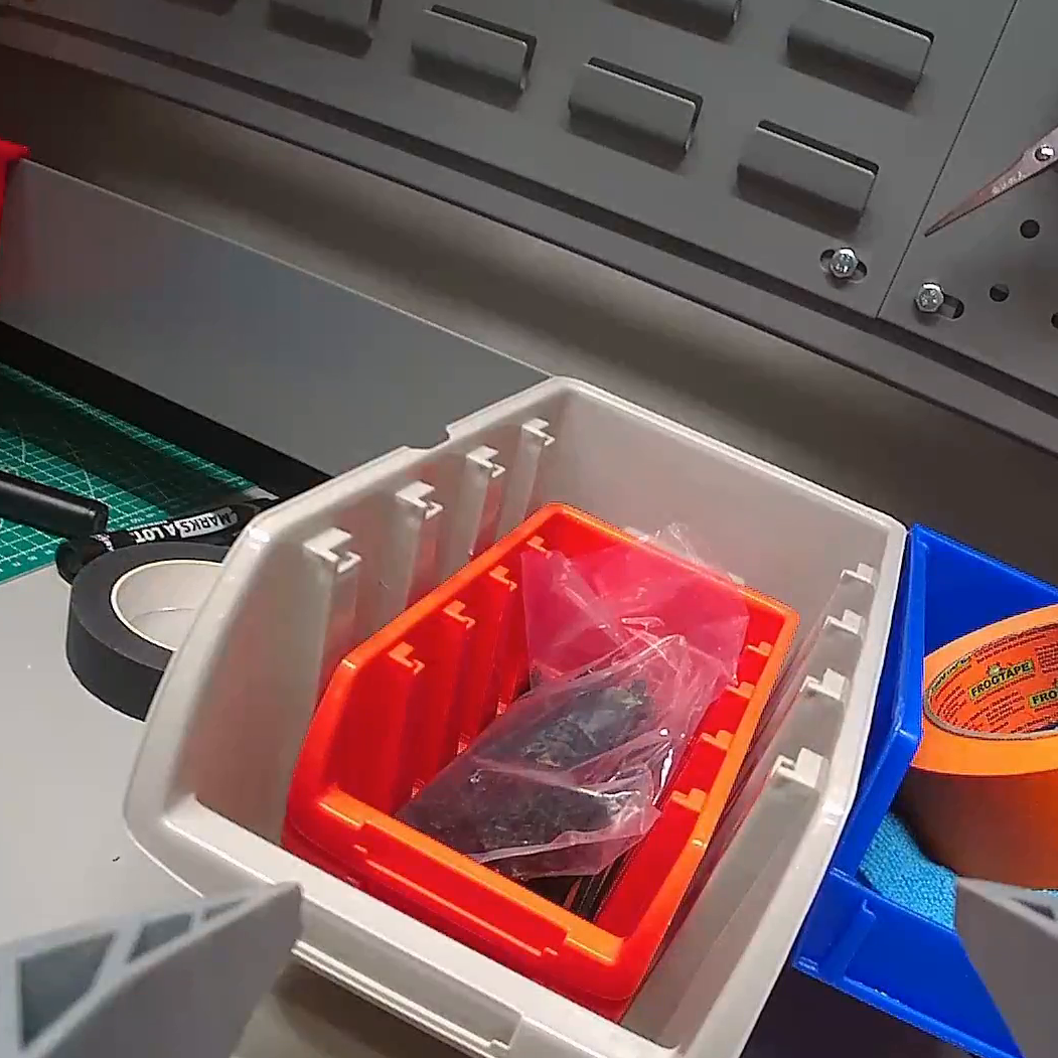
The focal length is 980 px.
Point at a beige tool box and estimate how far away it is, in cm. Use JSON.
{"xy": [474, 1002], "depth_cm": 21.1}
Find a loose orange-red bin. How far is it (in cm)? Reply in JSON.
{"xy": [461, 881], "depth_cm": 24.2}
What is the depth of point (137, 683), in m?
0.362
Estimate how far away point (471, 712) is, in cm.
30.6
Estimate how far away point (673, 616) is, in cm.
35.2
